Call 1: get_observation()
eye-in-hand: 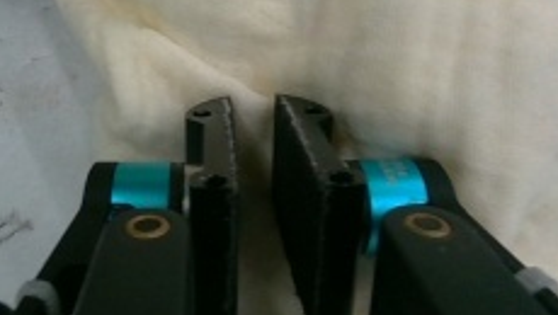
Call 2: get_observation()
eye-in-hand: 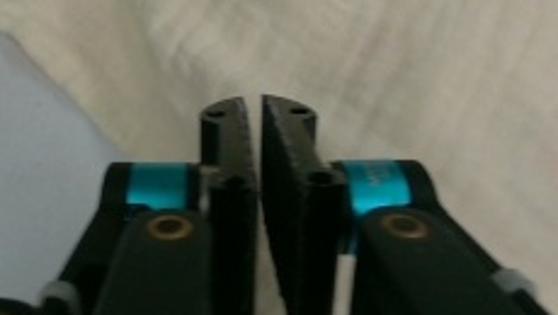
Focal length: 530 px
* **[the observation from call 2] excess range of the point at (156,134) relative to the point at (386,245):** 3.4 in
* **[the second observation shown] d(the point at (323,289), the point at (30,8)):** 5.8 in
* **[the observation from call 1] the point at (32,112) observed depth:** 4.5 in
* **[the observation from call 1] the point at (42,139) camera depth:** 4.5 in
